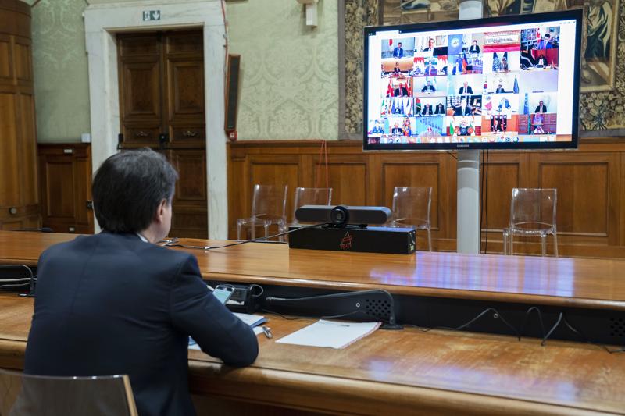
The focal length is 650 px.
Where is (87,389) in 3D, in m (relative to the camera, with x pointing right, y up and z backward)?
(-0.43, -0.34, -1.23)

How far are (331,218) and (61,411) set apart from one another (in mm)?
1435

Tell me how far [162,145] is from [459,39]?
4181 mm

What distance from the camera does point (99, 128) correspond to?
6.87 meters

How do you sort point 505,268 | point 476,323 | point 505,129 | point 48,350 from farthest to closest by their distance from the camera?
point 505,129 → point 505,268 → point 476,323 → point 48,350

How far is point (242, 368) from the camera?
4.97 feet

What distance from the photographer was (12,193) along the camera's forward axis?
6.56 metres

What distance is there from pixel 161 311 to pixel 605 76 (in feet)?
15.7

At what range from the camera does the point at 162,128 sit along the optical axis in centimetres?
687

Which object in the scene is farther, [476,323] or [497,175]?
[497,175]

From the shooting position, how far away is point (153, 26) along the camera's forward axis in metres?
6.58

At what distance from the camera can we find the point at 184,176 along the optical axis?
6855 millimetres

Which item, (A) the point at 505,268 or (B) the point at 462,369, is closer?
(B) the point at 462,369

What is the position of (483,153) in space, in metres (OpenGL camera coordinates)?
(1.46, 0.46, -5.52)

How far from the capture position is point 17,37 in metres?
6.49

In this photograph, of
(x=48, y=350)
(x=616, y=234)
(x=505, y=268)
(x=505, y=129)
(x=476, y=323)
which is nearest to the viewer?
(x=48, y=350)

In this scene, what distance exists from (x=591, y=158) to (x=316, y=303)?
4051 mm

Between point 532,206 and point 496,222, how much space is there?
68 centimetres

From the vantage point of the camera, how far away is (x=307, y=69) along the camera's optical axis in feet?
20.1

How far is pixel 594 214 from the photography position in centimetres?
532

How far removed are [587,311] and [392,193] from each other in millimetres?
4207

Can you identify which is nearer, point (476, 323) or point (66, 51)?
point (476, 323)

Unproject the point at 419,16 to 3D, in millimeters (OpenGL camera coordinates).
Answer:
(935, 1667, -5668)
